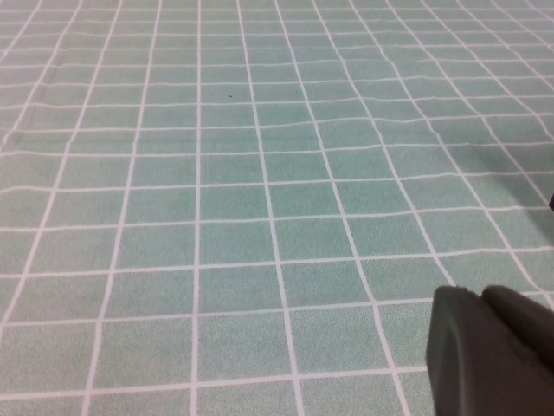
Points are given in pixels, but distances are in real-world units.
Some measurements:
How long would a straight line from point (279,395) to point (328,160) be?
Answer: 19.2 cm
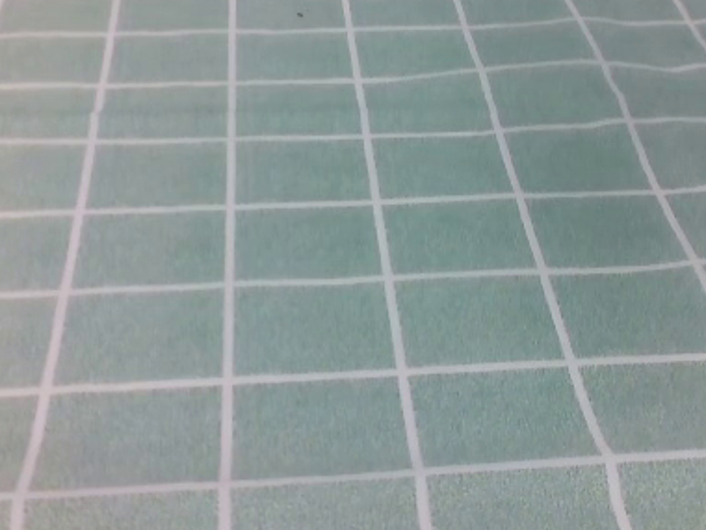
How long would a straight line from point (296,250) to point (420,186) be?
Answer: 5.1 cm
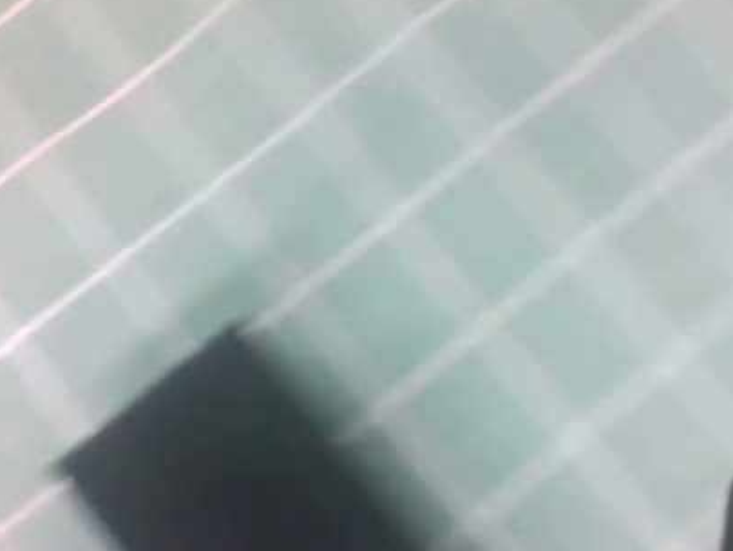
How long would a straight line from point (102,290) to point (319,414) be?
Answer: 8.9 cm
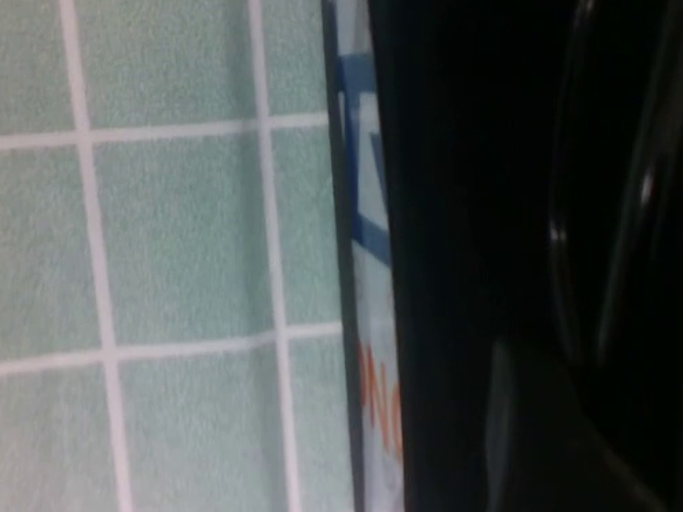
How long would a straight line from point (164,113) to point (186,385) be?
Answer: 6.5 cm
